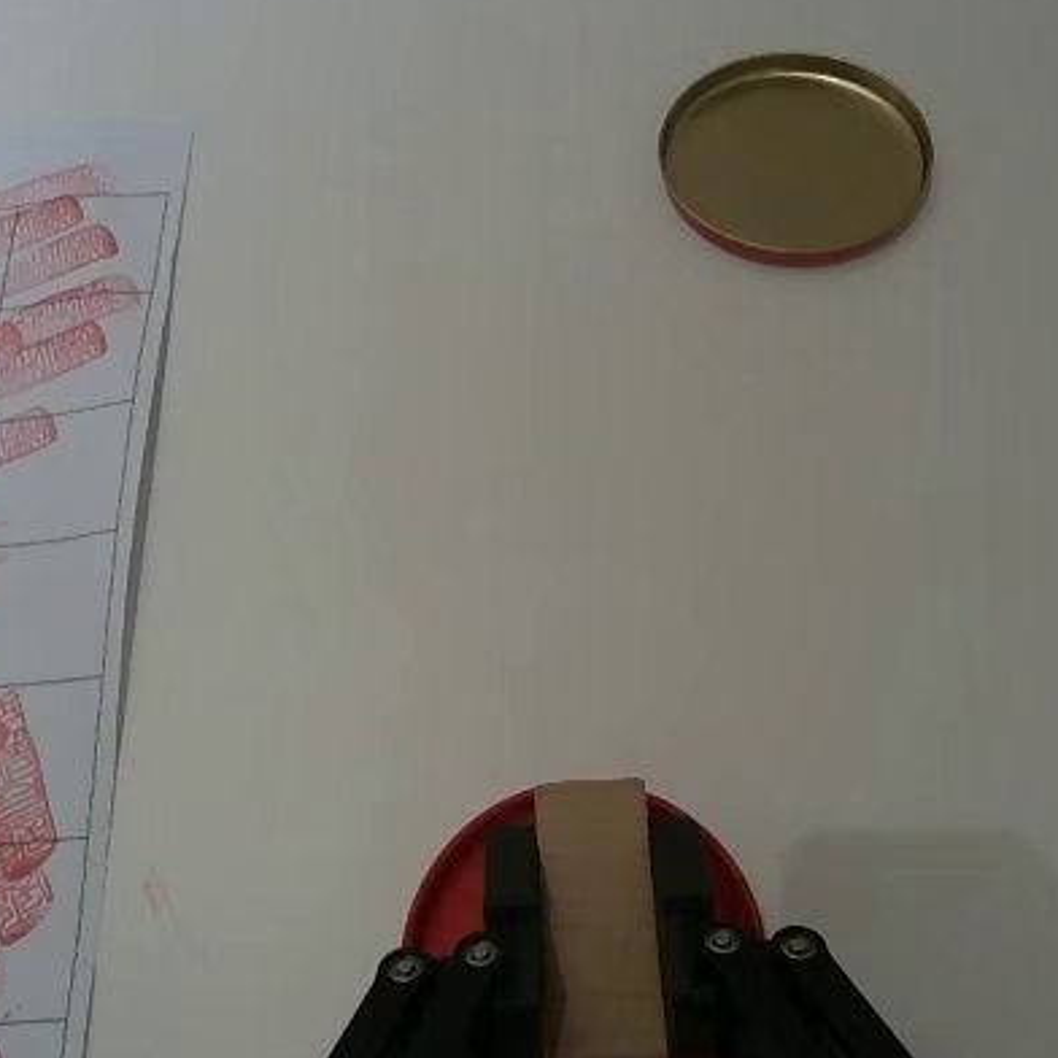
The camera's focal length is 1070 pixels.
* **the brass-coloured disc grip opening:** 6.6 cm
